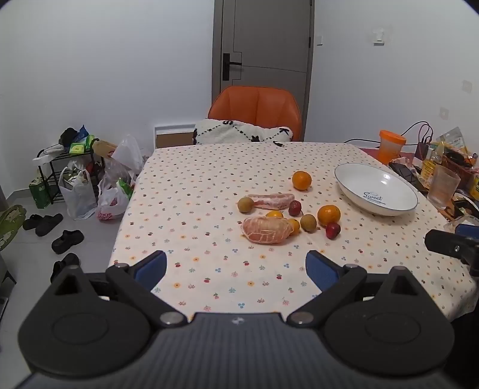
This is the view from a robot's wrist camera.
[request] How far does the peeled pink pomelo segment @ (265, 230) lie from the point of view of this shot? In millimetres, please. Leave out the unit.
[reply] 307
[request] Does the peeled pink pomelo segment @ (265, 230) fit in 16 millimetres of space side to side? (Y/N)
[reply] N
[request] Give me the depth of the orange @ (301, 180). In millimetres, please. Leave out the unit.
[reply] 433
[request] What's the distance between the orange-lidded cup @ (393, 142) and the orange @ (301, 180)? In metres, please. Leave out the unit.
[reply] 0.434
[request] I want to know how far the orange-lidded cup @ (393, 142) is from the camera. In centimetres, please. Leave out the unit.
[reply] 58.1
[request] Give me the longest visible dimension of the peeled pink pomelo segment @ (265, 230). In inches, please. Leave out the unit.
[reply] 2.8
